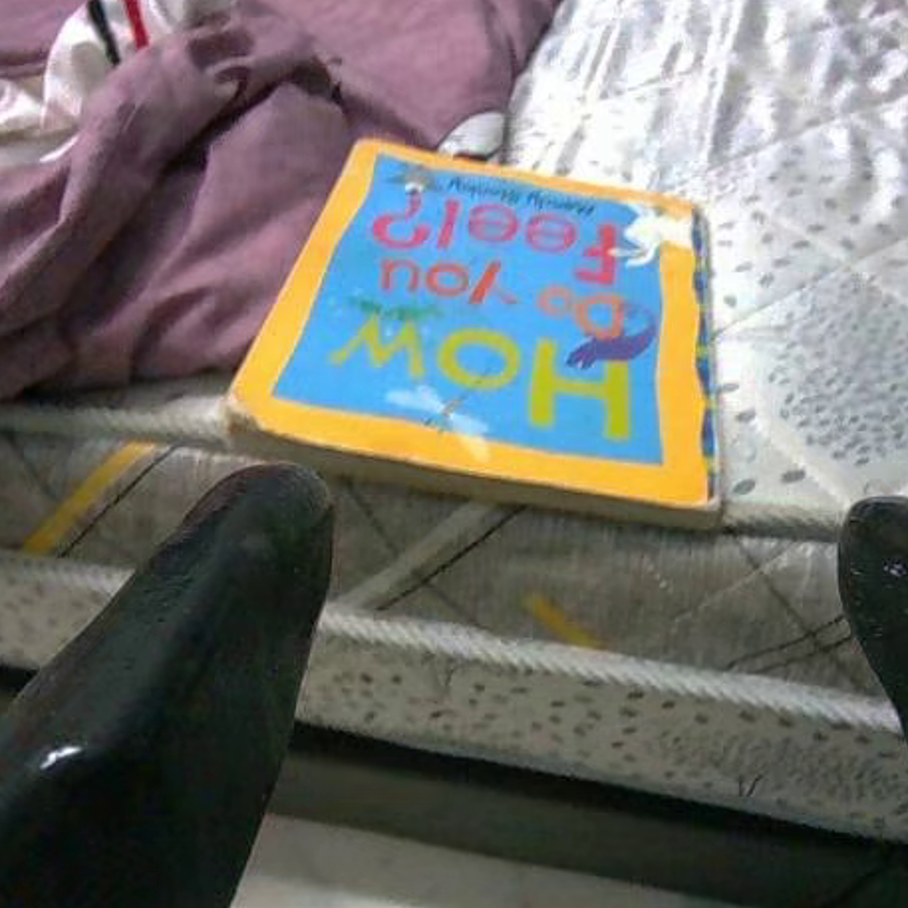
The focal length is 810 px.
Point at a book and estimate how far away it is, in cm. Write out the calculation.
Position in the image: (493, 326)
Opposite edges: (282, 288), (712, 368)
Apparent span = sqrt((712 - 282)**2 + (368 - 288)**2) = 437 px
True span ~ 16.6 cm
Distance from the camera = focal length * true span / apparent span = 810 * 16.6 / 437 = 30.8 cm
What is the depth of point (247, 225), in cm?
32.8
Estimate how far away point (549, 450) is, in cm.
27.4
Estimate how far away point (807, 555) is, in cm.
27.2
